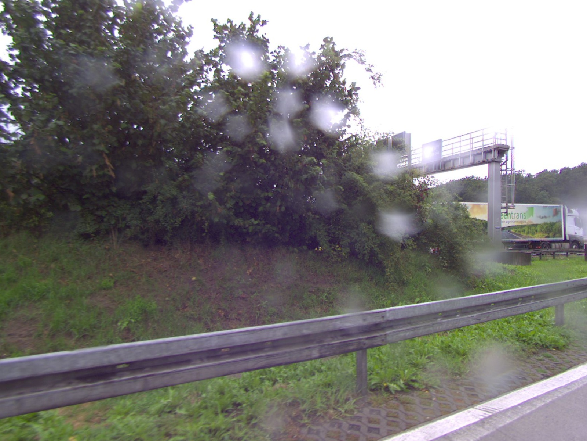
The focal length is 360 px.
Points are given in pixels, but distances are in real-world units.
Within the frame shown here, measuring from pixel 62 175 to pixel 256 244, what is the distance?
3555 millimetres

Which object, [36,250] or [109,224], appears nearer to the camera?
[36,250]

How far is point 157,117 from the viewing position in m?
5.33

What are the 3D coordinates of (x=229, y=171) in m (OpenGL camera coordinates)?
(-1.21, 0.90, -6.89)

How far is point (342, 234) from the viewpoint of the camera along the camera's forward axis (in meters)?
7.70

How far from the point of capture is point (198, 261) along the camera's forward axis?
20.7 ft

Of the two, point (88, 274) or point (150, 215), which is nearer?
point (88, 274)

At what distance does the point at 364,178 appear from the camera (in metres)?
7.65

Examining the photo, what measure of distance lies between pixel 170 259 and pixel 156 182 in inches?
50.6

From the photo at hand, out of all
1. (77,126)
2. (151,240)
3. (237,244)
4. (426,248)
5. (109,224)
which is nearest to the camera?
(77,126)

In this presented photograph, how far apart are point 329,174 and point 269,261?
203 centimetres

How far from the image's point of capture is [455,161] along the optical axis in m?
21.6

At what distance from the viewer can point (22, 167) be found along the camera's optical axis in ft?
18.4

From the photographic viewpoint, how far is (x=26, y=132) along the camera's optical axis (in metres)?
5.02

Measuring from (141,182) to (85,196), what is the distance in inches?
34.9

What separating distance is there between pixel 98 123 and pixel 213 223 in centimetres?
255

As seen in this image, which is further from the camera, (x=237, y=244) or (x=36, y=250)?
(x=237, y=244)

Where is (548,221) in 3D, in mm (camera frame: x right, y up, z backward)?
(21113, -44, -29788)

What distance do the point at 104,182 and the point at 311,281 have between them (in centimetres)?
408

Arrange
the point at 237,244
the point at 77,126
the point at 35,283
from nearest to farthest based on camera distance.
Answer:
1. the point at 35,283
2. the point at 77,126
3. the point at 237,244

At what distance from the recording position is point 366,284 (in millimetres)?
7250

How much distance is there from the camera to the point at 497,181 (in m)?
19.6

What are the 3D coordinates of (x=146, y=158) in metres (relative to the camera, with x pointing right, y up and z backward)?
(-2.46, 0.99, -6.08)
